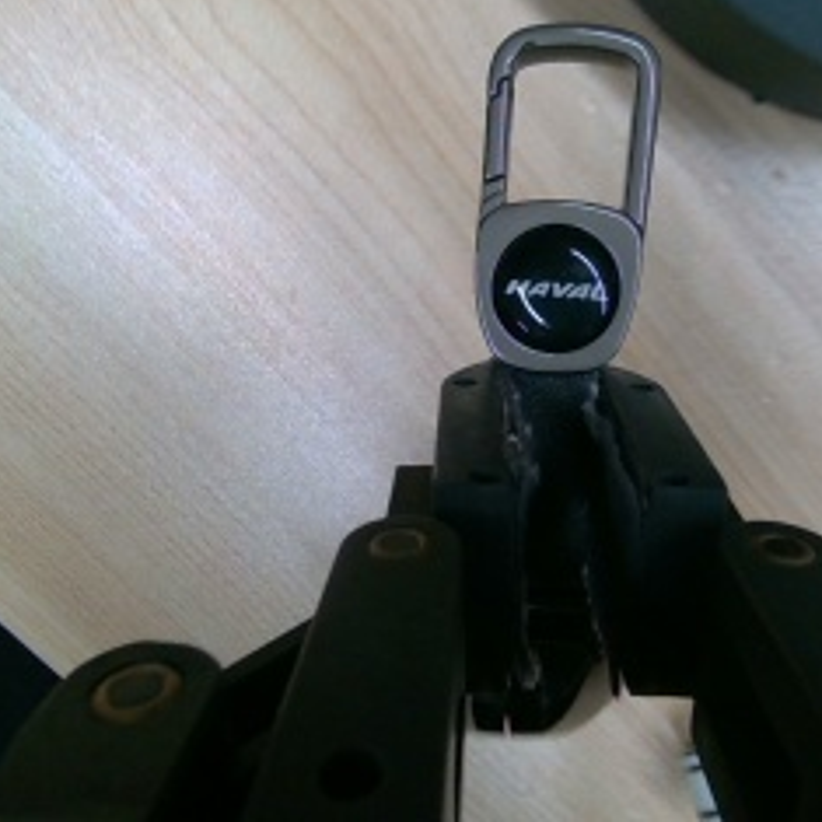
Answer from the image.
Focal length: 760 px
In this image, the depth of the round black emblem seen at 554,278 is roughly 8.4 cm.
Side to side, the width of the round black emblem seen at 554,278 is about 1.4 cm.
